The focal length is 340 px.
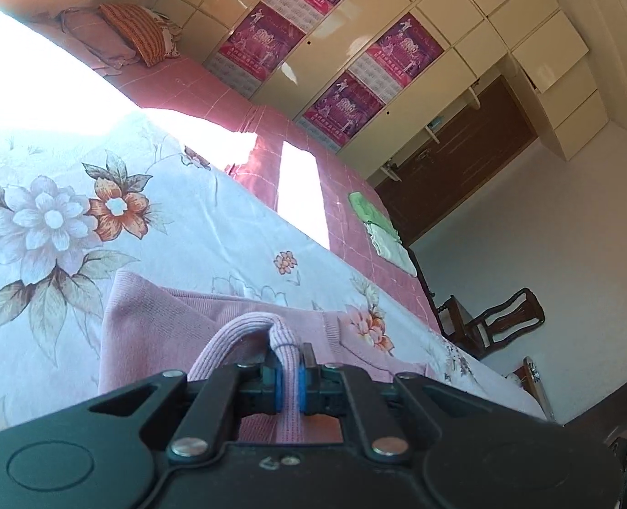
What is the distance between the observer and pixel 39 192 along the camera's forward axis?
168mm

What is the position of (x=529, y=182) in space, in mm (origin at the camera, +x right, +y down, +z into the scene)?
(2148, -734, 2819)

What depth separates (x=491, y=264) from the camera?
2.807 m

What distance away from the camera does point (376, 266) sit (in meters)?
1.233

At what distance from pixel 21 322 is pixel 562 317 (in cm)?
281.6

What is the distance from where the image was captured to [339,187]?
1.570 metres

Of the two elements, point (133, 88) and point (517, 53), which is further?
point (517, 53)

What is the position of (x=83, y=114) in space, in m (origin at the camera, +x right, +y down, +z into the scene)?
(-0.206, -0.132, 0.238)

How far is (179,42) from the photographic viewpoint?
1787mm

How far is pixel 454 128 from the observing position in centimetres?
279.6

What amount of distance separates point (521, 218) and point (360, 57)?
203.7 cm

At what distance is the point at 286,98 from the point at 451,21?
51.98 inches

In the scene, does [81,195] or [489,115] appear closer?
[81,195]

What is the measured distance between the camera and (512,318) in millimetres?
2335

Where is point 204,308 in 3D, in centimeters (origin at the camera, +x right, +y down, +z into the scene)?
(-7.3, 3.6, 21.8)

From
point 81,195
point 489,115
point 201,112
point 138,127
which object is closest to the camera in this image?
point 81,195

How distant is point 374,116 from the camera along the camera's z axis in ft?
7.503

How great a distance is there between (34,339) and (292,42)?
228.4cm

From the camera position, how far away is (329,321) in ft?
1.006

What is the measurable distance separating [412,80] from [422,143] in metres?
0.843

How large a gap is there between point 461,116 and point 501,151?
641 mm

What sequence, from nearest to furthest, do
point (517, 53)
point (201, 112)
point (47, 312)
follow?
1. point (47, 312)
2. point (201, 112)
3. point (517, 53)
